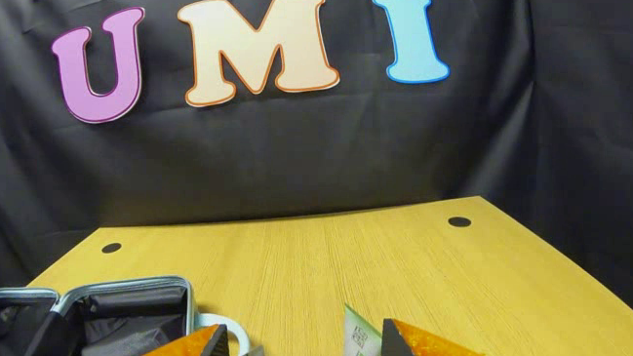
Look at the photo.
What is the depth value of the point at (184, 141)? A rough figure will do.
692 millimetres

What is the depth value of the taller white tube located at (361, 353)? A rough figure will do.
228 millimetres

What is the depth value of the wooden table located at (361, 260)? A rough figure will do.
563 millimetres

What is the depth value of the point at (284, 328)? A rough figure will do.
399 millimetres

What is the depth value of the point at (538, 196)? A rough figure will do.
801 millimetres

